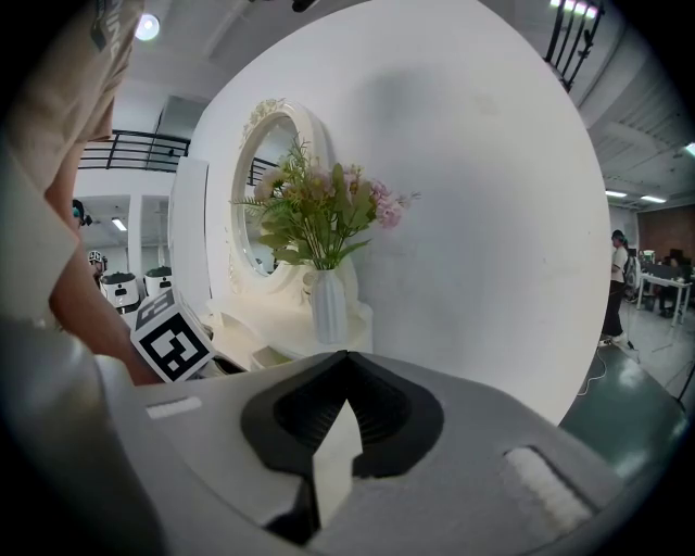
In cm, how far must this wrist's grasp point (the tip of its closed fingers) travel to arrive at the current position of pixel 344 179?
19.7

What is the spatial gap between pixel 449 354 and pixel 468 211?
0.275 m

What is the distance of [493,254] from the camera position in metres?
0.228

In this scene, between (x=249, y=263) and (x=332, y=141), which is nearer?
(x=332, y=141)

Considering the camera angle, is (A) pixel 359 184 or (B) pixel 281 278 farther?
(B) pixel 281 278

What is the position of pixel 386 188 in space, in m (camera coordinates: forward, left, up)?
(0.217, -0.054, 0.123)

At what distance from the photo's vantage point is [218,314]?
53.4 centimetres

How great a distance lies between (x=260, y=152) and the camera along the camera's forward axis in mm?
531

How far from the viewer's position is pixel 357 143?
31.8 centimetres

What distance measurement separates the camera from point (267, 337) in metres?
0.301

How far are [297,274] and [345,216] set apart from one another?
232 millimetres

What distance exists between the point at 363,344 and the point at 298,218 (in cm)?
25.6

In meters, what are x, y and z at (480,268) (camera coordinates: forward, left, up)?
(0.242, -0.230, 0.010)

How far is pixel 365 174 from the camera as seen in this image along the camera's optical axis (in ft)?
1.059

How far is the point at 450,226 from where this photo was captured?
0.260 metres

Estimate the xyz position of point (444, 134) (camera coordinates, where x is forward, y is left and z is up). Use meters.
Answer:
(0.230, -0.184, 0.268)

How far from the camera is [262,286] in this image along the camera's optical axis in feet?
1.666

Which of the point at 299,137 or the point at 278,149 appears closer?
the point at 299,137

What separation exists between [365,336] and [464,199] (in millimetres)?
318

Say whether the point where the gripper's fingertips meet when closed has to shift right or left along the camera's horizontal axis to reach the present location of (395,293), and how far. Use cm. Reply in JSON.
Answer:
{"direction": "right", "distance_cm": 10.5}

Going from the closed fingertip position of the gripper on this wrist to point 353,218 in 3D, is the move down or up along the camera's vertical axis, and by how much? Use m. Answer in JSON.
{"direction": "up", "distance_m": 0.134}

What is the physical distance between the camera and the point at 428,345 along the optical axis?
0.996 ft

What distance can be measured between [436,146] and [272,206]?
12.38 inches

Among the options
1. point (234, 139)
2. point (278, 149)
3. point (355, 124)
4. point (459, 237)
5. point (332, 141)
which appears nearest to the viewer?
point (459, 237)

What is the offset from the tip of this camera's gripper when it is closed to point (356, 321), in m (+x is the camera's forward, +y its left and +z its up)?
(0.220, -0.024, -0.044)

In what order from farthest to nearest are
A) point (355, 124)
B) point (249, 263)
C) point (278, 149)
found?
point (249, 263), point (278, 149), point (355, 124)

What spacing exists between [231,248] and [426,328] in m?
0.751
